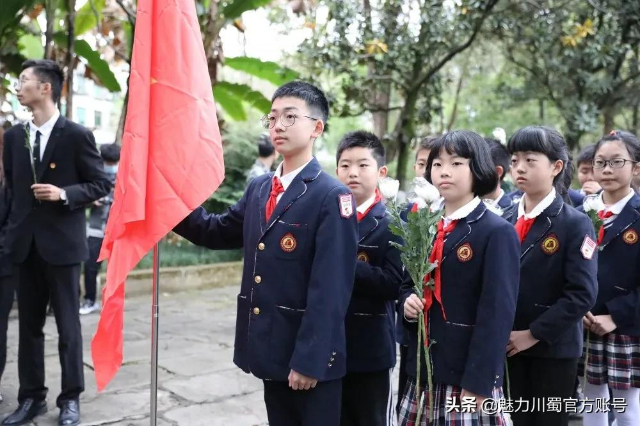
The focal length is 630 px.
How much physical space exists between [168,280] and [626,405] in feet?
19.1

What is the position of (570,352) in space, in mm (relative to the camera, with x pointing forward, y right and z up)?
(2781, 1099, -613)

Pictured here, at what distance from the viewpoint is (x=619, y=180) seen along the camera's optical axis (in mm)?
3389

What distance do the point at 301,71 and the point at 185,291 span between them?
3226 mm

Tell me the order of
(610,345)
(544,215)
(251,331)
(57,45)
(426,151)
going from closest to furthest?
(251,331), (544,215), (610,345), (426,151), (57,45)

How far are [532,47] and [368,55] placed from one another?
2.56 metres

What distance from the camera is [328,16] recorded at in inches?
275

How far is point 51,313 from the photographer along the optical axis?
6.33 meters

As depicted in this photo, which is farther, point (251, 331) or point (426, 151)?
point (426, 151)

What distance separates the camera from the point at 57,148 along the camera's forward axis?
364 centimetres

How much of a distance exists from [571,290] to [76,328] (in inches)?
104

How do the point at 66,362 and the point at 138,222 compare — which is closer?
the point at 138,222

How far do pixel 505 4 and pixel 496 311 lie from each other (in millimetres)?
5552

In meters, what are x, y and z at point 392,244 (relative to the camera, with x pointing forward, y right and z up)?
(2.40, 0.27, -0.12)

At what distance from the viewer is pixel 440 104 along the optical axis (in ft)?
26.7

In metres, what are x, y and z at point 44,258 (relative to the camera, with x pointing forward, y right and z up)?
(3.52, -1.53, -0.25)

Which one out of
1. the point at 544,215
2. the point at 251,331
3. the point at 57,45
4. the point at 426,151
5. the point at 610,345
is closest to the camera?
the point at 251,331

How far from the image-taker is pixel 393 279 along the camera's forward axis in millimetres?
2799

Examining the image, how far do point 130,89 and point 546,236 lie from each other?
6.19 feet

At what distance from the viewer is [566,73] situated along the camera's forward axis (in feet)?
25.5

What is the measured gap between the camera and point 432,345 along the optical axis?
249 centimetres

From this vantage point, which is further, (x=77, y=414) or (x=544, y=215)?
(x=77, y=414)

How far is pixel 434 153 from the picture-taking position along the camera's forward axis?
2600mm
